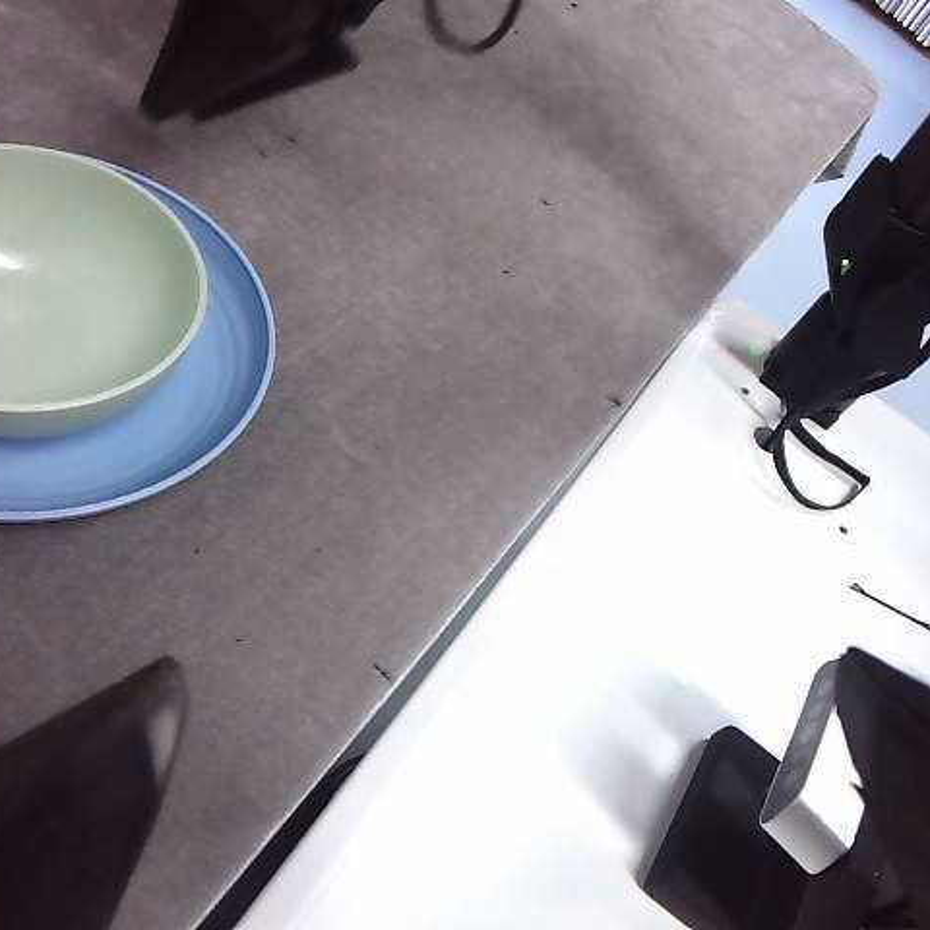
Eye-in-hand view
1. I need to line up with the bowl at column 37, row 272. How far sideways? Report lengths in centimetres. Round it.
The sideways correction needed to align the end effector with the bowl at column 37, row 272 is 22 cm to the left.
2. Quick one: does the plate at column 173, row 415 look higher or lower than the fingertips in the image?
In the image, the plate at column 173, row 415 appears higher than the fingertips.
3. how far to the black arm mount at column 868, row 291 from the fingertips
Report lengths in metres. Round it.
The Euclidean distance from the gripper fingertips to the black arm mount at column 868, row 291 is 0.41 m.
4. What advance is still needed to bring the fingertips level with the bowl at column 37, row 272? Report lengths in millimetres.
Along where the gripper points, the separation between its tips and the bowl at column 37, row 272 is 307 mm.
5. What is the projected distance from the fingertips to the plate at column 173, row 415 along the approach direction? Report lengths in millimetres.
In the gripper's forward direction, the gap from the tips to the plate at column 173, row 415 measures 273 mm.
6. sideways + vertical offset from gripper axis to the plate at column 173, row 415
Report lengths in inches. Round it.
The sideways and vertical offset from the gripper's axis to the plate at column 173, row 415 is 6 in to the left and 2 in down.
